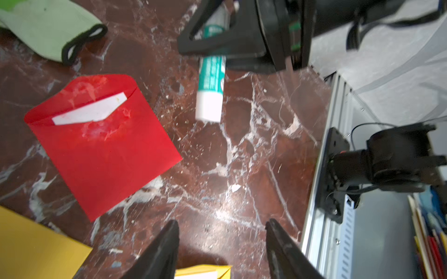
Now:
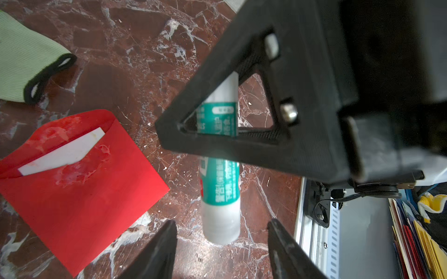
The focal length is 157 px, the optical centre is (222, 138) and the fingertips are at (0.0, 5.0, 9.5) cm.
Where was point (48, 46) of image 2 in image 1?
[84, 16]
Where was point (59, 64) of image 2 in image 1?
[92, 33]
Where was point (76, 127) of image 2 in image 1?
[102, 88]
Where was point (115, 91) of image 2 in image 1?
[139, 63]
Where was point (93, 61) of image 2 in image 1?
[122, 35]
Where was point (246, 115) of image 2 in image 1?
[260, 101]
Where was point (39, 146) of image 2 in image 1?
[71, 99]
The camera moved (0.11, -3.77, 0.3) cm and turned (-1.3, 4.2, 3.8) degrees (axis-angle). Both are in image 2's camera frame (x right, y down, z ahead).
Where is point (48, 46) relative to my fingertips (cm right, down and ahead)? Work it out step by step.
Same point in image 1: (84, 16)
Lens distortion: small, but non-square pixels can throw off triangulation
Depth by eye ~ 17.5 cm
Right of the camera ~ -19.5 cm
Down from the camera ~ -9.7 cm
From the fingertips = (right, down, depth) - fingertips = (-19.5, -9.7, 17.5) - (0.0, 5.0, 9.5) = (-19.5, -14.7, 8.0) cm
Between the fingers? no
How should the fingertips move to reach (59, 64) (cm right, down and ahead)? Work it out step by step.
Same point in image 1: (92, 33)
Lens distortion: small, but non-square pixels can throw off triangulation
Depth by eye ~ 17.4 cm
Right of the camera ~ -18.1 cm
Down from the camera ~ -7.8 cm
From the fingertips = (right, down, depth) - fingertips = (-18.1, -7.8, 17.4) - (0.0, 5.0, 9.5) = (-18.1, -12.8, 7.9) cm
Between the fingers? no
